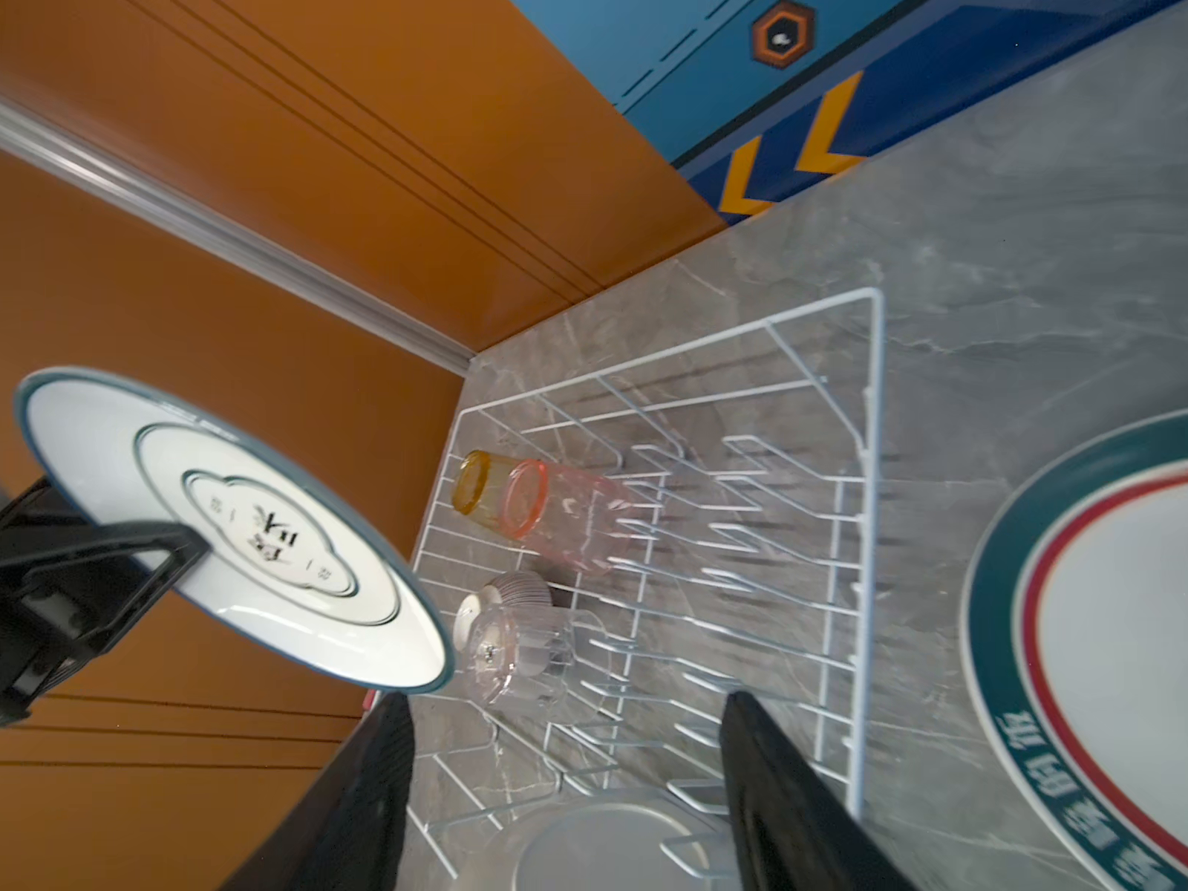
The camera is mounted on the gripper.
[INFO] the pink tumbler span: 4 in
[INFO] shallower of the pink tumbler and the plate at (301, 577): the plate
